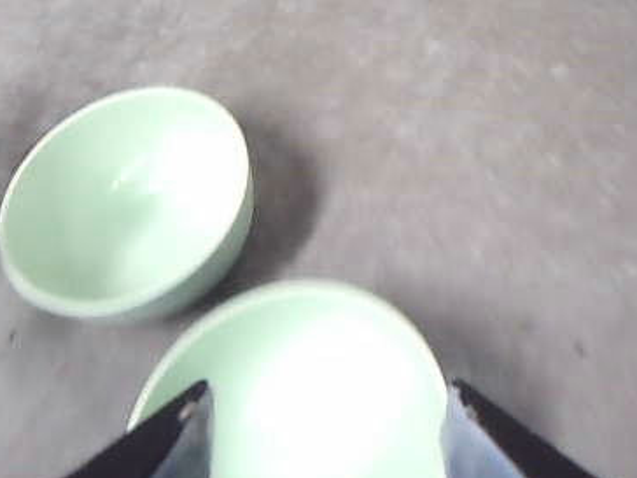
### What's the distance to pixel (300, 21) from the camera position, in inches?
approximately 20.2 in

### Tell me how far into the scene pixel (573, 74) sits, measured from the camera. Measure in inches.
approximately 17.1 in

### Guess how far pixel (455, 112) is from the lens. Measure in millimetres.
approximately 444 mm

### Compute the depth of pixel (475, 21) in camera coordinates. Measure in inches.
approximately 18.7 in

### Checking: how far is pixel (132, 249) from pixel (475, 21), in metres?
approximately 0.243 m

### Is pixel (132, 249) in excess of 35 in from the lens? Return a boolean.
false

